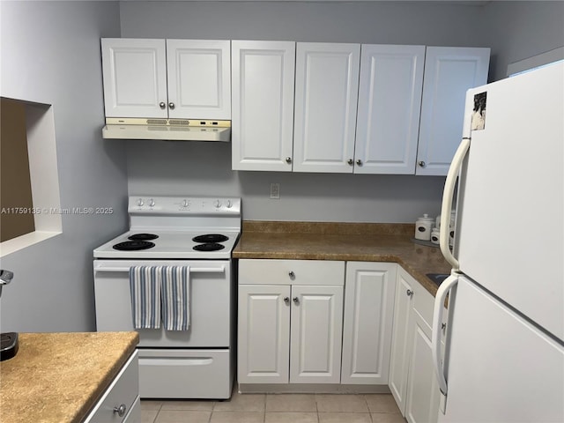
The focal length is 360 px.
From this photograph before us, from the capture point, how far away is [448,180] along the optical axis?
109cm

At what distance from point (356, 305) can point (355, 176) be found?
0.96m

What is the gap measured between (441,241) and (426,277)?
675mm

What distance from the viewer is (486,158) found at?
0.96 m

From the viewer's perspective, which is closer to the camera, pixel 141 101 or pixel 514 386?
pixel 514 386

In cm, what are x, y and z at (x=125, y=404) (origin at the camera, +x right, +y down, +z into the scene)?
(-47, 58, 110)

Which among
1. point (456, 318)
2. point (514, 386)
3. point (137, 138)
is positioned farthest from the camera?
point (137, 138)

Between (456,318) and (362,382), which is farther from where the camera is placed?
(362,382)

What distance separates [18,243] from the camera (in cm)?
163

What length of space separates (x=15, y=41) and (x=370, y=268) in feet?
6.73

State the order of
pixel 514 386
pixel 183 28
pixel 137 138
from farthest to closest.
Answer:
pixel 183 28, pixel 137 138, pixel 514 386

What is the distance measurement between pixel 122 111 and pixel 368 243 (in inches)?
71.1

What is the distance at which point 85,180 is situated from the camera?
2094 millimetres

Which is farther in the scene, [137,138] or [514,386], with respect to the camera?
[137,138]

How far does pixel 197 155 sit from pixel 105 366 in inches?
73.6

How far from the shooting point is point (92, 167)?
2174 millimetres

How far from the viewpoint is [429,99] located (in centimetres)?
228

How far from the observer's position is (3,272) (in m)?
1.03

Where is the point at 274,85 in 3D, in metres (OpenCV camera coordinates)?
(-0.05, -0.79, 2.26)

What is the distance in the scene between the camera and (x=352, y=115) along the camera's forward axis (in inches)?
90.6

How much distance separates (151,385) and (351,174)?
1919 millimetres

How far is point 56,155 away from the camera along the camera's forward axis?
182cm

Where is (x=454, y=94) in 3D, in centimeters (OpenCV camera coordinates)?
(107, -73, 227)
